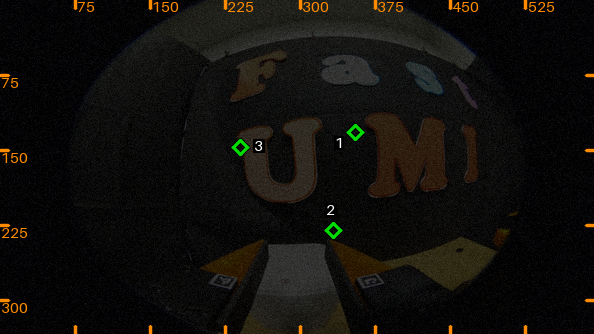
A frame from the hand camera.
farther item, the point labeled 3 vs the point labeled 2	the point labeled 3
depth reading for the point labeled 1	50.5 centimeters
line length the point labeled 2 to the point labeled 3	53.0 centimeters
